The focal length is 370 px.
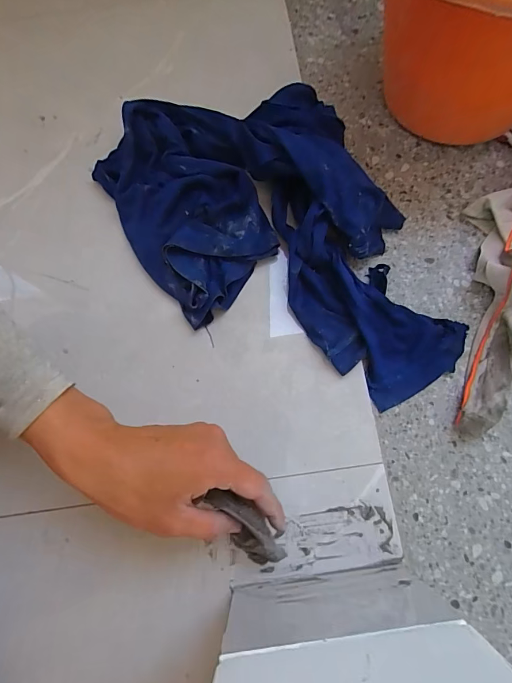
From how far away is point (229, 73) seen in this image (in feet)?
1.713

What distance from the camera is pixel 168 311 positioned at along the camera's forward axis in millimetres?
376

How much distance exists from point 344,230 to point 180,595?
354mm

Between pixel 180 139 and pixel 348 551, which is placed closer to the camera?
pixel 348 551

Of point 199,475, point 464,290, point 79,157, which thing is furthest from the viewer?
point 79,157

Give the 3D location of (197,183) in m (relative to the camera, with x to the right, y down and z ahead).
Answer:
(-0.061, -0.163, 0.383)

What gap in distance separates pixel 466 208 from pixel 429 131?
0.101m

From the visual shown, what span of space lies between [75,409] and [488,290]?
39.8 centimetres

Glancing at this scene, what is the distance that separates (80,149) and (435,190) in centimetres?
41.0

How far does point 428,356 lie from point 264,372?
160 mm

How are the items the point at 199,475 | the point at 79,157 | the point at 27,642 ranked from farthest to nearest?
the point at 79,157 > the point at 27,642 > the point at 199,475

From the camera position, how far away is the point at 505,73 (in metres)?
0.321

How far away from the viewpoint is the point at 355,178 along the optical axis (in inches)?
13.68

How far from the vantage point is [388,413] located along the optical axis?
355mm

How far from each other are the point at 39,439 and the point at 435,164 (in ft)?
1.546

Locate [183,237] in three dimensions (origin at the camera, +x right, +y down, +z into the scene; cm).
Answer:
(-7.3, -10.5, 37.3)

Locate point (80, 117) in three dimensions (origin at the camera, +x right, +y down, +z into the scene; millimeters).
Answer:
(-208, -264, 439)

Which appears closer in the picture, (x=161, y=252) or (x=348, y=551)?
(x=348, y=551)

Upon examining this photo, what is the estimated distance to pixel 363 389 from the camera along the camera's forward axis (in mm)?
350

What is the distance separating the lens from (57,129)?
0.448 meters

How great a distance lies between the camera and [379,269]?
1.272 feet

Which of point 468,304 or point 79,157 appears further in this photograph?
point 79,157

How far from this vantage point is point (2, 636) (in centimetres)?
30.9
